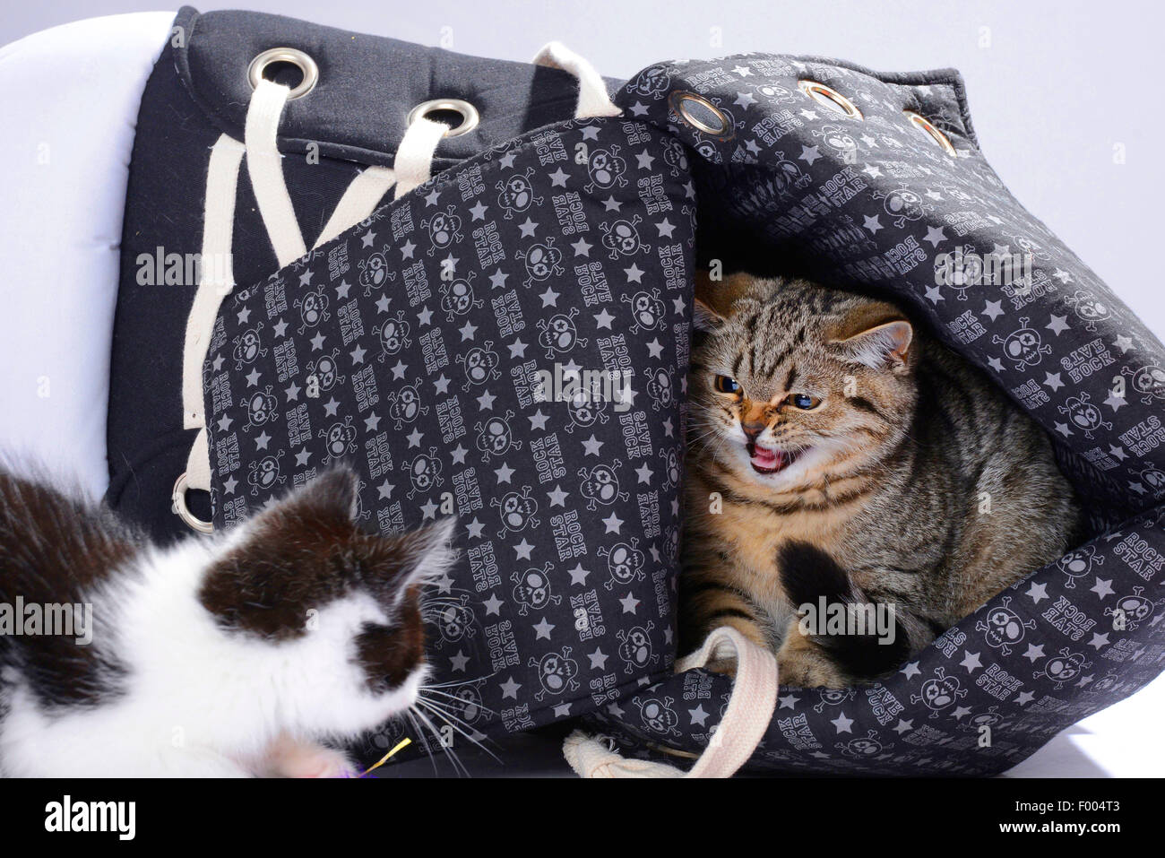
distance between the metal grommet at pixel x=290, y=58 and the tabby kitten at pixel x=850, y=477 (cm): 31.3
true distance the spot at x=100, y=312 to the spot at x=512, y=257 (cm): 23.7
front-most of the spot at x=643, y=284, the spot at x=100, y=312: spot at x=643, y=284
depth at the spot at x=512, y=257 (cm): 58.9
camera proximity the tabby kitten at pixel x=850, y=477 vs the spot at x=747, y=697: spot at x=747, y=697
the metal grommet at pixel x=290, y=58 range from camera (cm): 71.9
